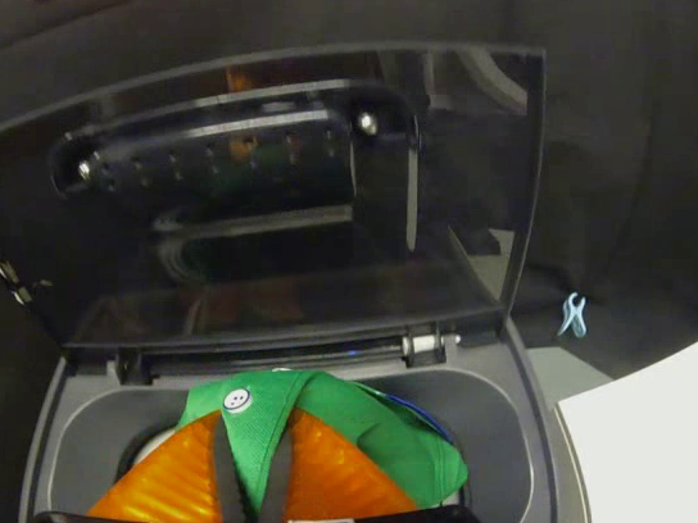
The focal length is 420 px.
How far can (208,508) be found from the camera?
3.18 inches

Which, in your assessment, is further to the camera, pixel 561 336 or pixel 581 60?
pixel 561 336

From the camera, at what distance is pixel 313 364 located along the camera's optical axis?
30.6 centimetres

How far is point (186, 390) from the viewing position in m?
0.283

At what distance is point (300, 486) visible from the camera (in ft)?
0.312

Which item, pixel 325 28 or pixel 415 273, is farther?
pixel 325 28

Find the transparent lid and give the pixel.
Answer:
(241, 191)

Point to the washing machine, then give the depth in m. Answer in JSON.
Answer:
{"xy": [510, 432], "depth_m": 0.257}

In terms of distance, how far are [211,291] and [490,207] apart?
0.191 m

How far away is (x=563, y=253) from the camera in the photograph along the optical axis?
3.077 ft

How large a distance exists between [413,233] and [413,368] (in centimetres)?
11.4

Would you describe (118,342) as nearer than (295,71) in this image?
No

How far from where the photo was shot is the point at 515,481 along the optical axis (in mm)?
235

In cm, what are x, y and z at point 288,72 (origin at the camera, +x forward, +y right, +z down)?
(17.8, -2.5, -10.2)

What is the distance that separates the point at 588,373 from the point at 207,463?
4.271 ft

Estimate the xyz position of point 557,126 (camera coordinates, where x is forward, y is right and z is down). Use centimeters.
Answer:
(72.2, 42.9, -29.1)

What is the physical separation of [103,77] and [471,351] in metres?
0.726

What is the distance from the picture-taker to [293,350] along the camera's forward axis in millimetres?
309

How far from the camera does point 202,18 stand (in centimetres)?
53.0
